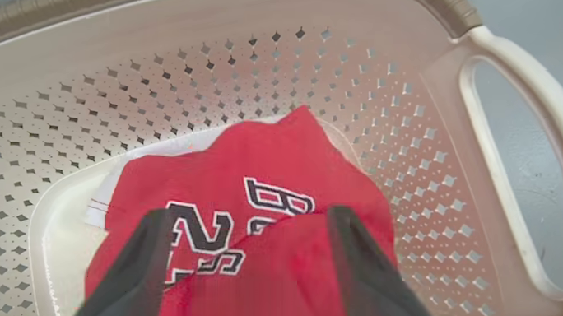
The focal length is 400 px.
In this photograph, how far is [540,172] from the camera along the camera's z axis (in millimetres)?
392

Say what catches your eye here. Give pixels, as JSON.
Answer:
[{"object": "clothes", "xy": [253, 271]}]

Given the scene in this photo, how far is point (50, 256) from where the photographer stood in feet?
0.799

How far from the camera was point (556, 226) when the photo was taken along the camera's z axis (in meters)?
0.383

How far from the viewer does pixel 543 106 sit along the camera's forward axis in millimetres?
137

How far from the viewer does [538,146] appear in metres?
0.395

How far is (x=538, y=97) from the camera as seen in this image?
13.8cm
